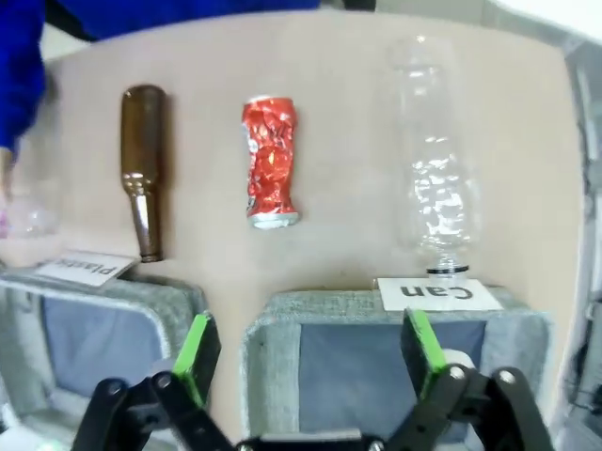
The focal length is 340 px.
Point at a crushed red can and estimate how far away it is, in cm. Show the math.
Location: (268, 116)
Opposite edges: (269, 96), (273, 227)
Apparent size = sqrt((273 - 269)^2 + (227 - 96)^2) = 131 px
Actual size: about 12.6 cm
Distance from the camera = focal length * actual size / apparent size = 340 * 12.6 / 131 = 32.7 cm
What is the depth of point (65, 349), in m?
0.383
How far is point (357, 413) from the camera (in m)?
0.343
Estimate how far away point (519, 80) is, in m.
0.328
